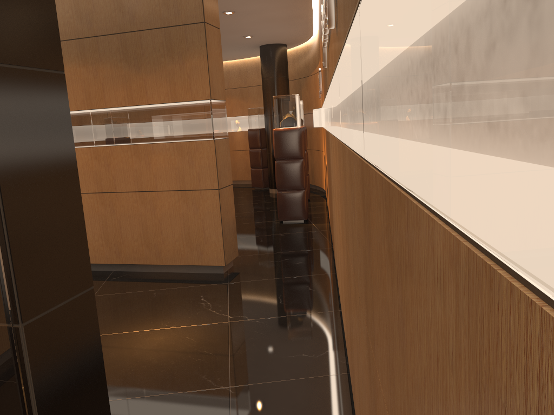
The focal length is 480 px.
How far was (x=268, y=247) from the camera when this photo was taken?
620 centimetres

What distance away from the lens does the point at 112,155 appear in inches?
207

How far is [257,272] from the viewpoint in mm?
5178

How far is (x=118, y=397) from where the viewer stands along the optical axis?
2.89 m

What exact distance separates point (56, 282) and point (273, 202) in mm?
8057

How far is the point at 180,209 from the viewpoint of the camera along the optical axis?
5.16m

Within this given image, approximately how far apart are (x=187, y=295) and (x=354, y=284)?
2.91 meters

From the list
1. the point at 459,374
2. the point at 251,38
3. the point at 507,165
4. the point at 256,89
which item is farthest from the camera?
the point at 256,89

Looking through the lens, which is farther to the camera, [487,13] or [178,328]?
[178,328]

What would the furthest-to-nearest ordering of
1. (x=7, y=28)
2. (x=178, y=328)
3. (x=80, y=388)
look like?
(x=178, y=328) > (x=80, y=388) > (x=7, y=28)

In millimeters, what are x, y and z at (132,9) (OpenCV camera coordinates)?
(-1476, -2017, 4895)

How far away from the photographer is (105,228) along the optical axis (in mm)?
5457

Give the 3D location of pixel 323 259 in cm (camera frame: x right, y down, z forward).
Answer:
(54, 60, 553)

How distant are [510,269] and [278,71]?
1070cm

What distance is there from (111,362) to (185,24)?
3.25m

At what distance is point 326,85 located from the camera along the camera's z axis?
4.98m

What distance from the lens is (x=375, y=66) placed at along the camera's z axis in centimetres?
98

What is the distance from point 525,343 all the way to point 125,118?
5.27 m

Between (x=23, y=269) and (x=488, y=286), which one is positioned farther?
(x=23, y=269)

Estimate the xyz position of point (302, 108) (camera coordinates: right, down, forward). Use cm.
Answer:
(49, -194, 942)

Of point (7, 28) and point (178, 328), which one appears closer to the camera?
point (7, 28)

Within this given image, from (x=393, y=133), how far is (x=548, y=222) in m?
0.55

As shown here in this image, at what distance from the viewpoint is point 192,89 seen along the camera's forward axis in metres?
4.88
